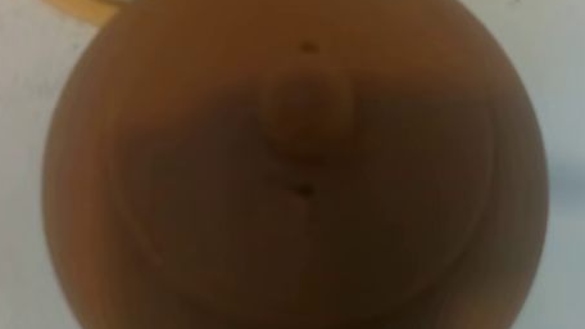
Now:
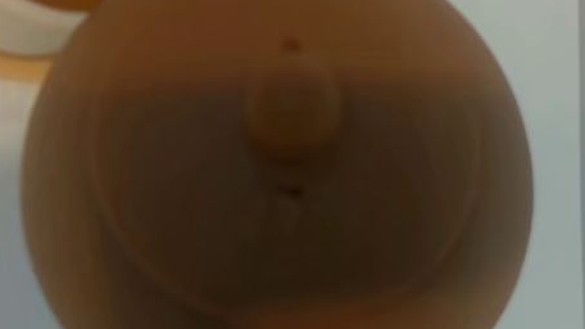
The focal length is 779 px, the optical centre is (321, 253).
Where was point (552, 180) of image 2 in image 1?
out of view
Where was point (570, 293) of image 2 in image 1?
out of view
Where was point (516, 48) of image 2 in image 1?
out of view
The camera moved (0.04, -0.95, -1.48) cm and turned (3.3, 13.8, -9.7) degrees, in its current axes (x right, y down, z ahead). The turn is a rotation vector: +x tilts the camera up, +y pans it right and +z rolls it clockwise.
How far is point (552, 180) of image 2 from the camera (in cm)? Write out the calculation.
Same point in image 1: out of view, so can't triangulate
Estimated depth ≈ 33.9 cm
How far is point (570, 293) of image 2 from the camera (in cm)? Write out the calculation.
Same point in image 1: out of view, so can't triangulate
Estimated depth ≈ 35.5 cm
